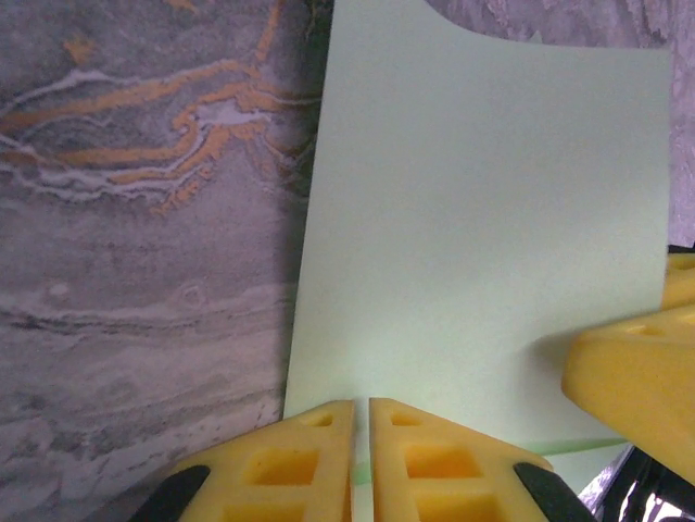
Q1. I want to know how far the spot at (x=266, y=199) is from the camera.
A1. 7.0 centimeters

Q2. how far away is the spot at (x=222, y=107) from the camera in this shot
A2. 6.1 centimeters

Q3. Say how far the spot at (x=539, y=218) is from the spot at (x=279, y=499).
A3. 8.5 centimeters

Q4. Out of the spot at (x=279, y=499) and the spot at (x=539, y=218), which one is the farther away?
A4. The spot at (x=539, y=218)

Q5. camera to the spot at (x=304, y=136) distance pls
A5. 7.2 centimeters

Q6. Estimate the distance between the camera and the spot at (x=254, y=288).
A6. 7.1 centimeters

